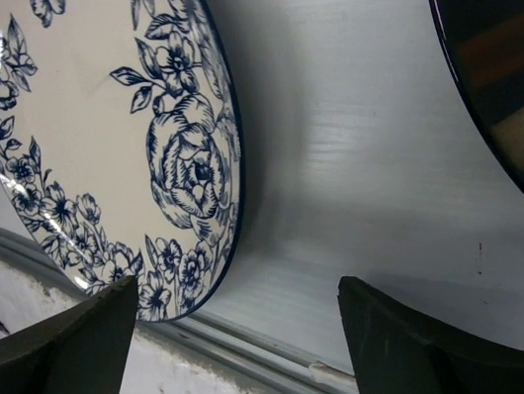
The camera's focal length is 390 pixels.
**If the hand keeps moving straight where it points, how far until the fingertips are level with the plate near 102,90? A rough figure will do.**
Still 11 centimeters.

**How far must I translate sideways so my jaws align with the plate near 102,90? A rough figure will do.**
It's 7 centimeters left.

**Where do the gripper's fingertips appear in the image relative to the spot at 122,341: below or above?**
The gripper's fingertips appear above the spot at 122,341 in the image.

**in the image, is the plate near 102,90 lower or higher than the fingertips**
The plate near 102,90 is higher in the image.

